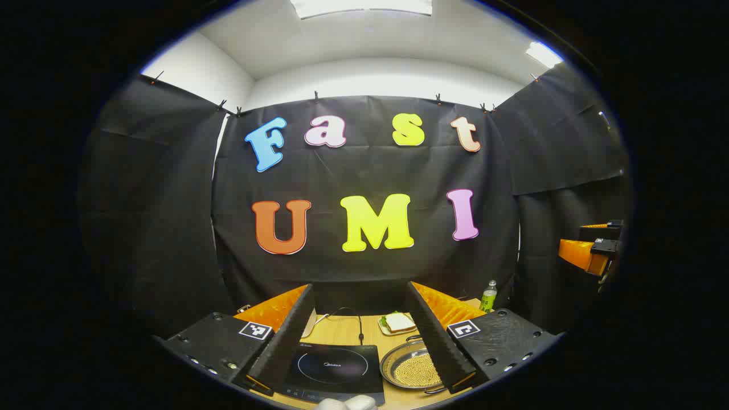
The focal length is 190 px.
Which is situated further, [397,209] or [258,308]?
[397,209]

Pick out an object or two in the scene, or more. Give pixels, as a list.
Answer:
- induction cooktop [335, 369]

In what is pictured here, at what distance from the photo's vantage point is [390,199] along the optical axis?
829 millimetres

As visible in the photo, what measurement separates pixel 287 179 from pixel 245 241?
0.41 meters

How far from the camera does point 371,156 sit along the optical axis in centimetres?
85.5

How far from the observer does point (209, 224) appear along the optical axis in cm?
68.5

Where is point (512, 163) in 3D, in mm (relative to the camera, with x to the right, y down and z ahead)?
(859, -293, 759)

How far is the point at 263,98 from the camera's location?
998mm

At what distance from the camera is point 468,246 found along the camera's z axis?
794 millimetres

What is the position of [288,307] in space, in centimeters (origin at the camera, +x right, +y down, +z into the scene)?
(-5.2, 7.7, 10.1)

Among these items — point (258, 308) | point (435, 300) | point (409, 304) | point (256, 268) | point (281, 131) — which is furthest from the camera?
point (281, 131)

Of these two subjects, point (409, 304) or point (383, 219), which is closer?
point (409, 304)

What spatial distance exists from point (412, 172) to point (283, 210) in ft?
2.14

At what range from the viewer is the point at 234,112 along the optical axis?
851 mm

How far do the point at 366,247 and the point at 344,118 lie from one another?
0.76 m

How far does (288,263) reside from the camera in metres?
0.76

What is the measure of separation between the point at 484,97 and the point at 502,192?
86.5cm

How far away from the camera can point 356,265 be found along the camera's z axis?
78.2 centimetres
